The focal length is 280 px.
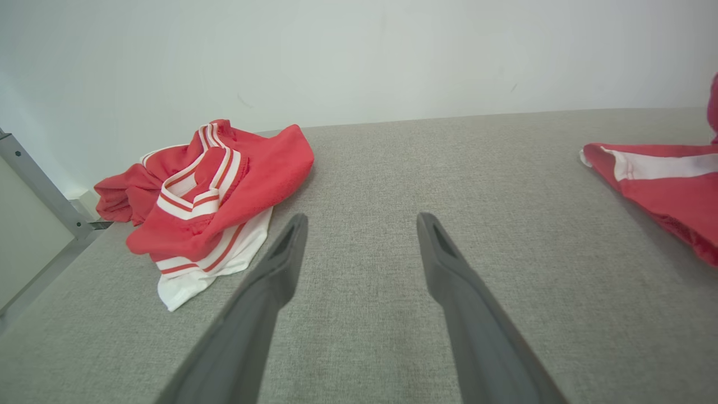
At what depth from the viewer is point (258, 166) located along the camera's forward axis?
0.265 m

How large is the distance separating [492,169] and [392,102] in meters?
0.383

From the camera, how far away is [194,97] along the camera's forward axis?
62.3cm

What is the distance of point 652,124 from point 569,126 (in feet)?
0.373

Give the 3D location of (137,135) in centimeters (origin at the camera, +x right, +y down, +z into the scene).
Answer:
(-58.1, -20.6, 68.8)

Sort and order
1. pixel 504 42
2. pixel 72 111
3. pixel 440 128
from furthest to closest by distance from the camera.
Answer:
pixel 72 111 > pixel 504 42 > pixel 440 128

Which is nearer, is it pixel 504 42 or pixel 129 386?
pixel 129 386

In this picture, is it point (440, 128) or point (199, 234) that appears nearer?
point (199, 234)

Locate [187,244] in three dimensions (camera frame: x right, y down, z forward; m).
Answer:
(-0.127, 0.023, 0.198)

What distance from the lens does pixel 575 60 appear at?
52.5 cm

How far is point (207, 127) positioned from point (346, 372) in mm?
313

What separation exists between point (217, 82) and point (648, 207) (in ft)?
2.414

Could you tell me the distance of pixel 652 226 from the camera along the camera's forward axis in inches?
8.06

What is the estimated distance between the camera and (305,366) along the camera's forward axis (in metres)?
0.166

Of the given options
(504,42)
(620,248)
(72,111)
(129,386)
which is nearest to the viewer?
(129,386)

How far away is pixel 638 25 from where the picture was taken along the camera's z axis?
479 millimetres

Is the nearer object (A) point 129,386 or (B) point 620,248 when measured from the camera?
(A) point 129,386

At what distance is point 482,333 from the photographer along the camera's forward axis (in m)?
0.067

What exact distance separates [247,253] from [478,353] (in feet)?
0.665

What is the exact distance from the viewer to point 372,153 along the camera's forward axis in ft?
1.115

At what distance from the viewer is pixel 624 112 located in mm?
391

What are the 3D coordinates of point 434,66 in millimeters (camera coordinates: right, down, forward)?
(155, -305, 553)

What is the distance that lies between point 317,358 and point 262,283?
0.375 feet
